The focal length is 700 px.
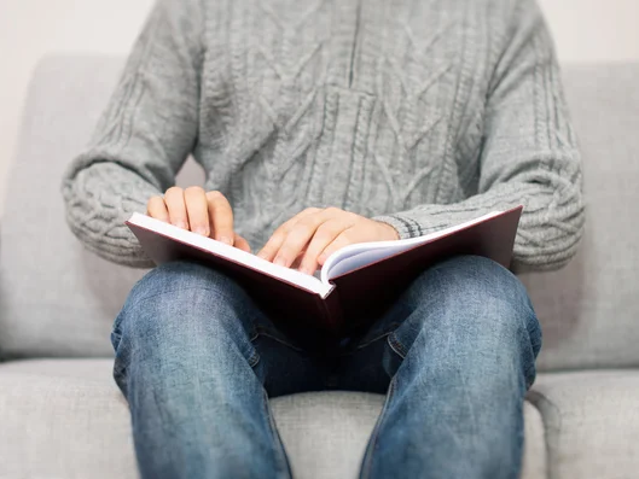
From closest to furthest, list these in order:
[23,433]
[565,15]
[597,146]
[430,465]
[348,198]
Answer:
[430,465]
[23,433]
[348,198]
[597,146]
[565,15]

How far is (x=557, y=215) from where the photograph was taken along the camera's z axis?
0.83 meters

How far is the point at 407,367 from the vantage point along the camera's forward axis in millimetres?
636

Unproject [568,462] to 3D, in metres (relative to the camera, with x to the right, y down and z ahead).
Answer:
(0.25, 0.22, 0.69)

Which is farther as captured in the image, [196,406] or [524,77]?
[524,77]

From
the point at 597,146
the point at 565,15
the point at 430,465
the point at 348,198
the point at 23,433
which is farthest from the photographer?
the point at 565,15

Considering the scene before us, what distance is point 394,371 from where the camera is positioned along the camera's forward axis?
73 centimetres

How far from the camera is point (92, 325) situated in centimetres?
116

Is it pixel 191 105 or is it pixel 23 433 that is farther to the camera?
pixel 191 105

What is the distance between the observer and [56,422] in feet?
2.30

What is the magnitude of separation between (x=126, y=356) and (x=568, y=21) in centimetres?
118

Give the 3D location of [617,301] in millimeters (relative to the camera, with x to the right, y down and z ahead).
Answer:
(479, 99, 1115)

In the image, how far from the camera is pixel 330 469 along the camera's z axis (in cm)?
67

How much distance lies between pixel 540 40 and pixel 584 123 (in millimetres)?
219

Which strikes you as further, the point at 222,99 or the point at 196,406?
the point at 222,99

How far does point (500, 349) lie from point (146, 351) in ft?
1.00

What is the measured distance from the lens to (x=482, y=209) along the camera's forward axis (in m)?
0.82

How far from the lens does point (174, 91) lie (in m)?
1.00

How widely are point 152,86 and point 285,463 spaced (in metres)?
0.61

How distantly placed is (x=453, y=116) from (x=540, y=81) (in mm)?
136

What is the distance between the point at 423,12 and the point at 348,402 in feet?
2.00

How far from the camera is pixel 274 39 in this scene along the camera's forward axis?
3.32 ft

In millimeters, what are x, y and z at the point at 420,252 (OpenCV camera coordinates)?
(93, 12, 639)
